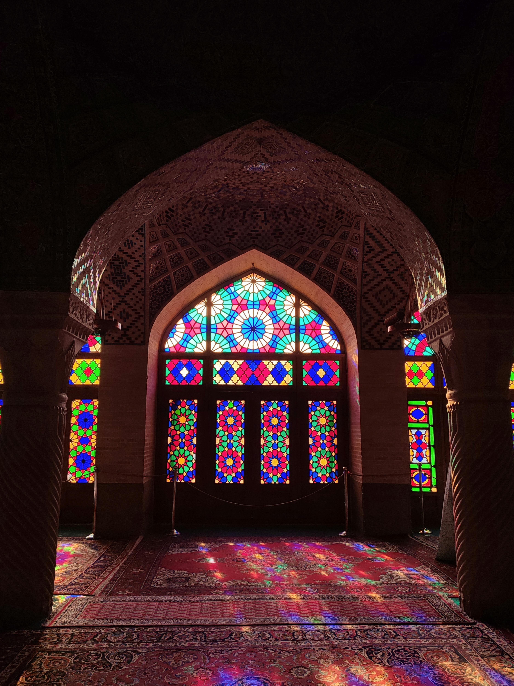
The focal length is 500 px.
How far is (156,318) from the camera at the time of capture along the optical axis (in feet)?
29.3

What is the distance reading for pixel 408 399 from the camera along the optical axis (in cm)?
953

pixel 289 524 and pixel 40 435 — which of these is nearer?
pixel 40 435

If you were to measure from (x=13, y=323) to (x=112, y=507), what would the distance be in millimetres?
4372

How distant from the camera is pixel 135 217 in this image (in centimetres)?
578

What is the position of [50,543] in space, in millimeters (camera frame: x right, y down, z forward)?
(-1981, 1924, 4770)

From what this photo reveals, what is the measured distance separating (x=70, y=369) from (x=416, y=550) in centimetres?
567

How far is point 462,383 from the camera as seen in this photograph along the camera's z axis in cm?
519

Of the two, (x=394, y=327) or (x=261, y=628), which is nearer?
(x=261, y=628)

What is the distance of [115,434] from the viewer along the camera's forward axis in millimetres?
8523

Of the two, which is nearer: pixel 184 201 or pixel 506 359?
pixel 506 359

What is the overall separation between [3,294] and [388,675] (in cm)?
478

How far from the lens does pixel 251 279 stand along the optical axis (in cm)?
998

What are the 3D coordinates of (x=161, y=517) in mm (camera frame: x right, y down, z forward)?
(-1780, 3240, 9266)

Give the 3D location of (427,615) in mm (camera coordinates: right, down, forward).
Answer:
(1660, 2649, 4832)

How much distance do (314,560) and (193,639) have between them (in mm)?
3017

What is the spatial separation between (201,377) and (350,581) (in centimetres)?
489

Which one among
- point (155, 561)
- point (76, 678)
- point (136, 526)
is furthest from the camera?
point (136, 526)

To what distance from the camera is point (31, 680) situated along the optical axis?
11.9ft

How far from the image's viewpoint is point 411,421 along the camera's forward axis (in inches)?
374

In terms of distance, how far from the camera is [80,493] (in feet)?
30.0

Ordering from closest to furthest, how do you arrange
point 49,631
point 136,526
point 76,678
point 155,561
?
point 76,678
point 49,631
point 155,561
point 136,526

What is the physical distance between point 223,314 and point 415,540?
5304 millimetres
